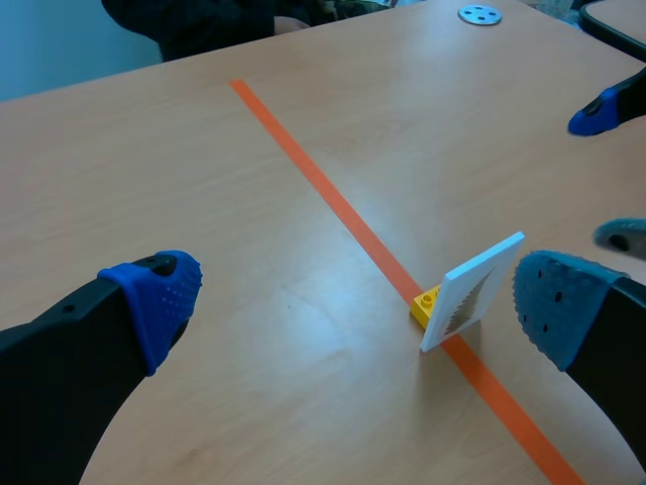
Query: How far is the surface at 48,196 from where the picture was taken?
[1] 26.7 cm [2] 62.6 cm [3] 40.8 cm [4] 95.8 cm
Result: 3
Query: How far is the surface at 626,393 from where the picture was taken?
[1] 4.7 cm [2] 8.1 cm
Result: 2
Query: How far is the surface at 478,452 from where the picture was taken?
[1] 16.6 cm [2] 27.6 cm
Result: 2
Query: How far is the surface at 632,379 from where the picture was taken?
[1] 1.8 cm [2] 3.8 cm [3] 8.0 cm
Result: 3
